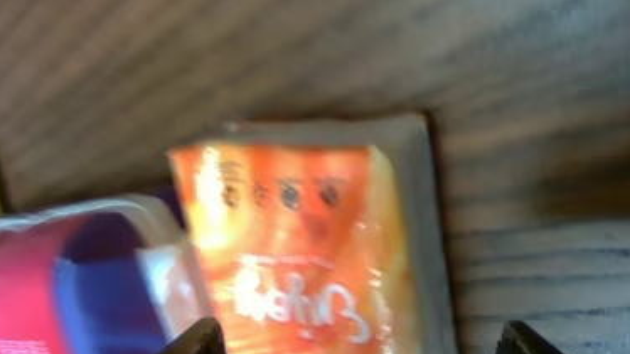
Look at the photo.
Is it the case that the surface at (37,78) is closer to the camera than the surface at (81,250)? True or false?

false

What distance separates the surface at (37,78) from the surface at (433,346), in inches? Leave out the unit.

5.9

How far apart, point to point, are the surface at (12,176) and the surface at (80,238), in inches? Leave out the unit.

4.3

Depth to the surface at (80,238), please. Give it in inches. Leave out the unit.

4.9

What's the depth to the surface at (12,176), in inches? Leave out the unit.

8.4

Estimate depth: the surface at (91,167). Give it in inches. Leave out the unit.

7.3

What distance separates the surface at (433,346) from the camera, in inches? Leave out the unit.

4.5

distance from camera to the surface at (543,351), in inches? Leave out the unit.

3.1

